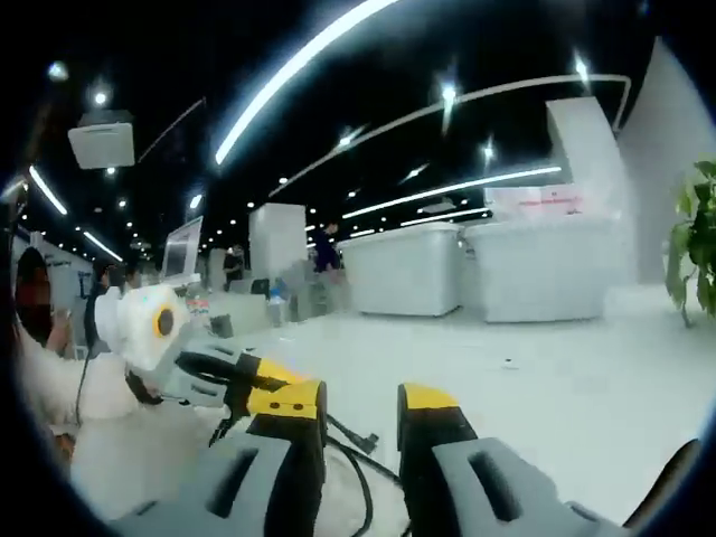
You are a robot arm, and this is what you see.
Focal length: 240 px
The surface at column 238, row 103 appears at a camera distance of 6 ft.
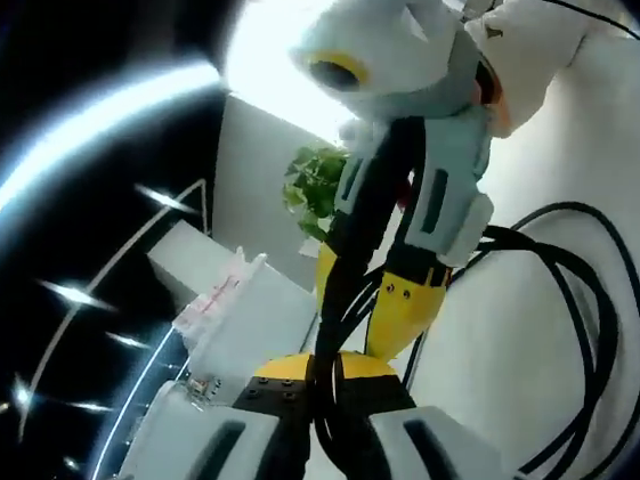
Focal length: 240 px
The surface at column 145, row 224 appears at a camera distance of 8 ft.
